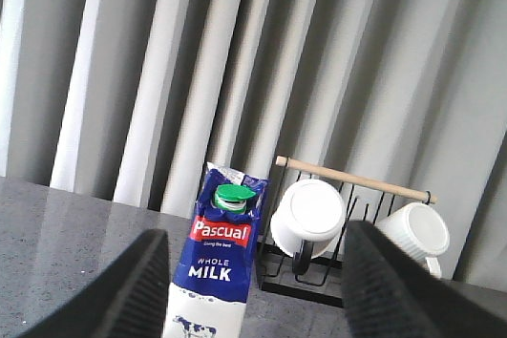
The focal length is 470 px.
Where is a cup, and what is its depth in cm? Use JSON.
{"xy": [307, 220], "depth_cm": 61.1}
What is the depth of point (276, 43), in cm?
80.6
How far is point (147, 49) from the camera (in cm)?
77.7
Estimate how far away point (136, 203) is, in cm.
81.8
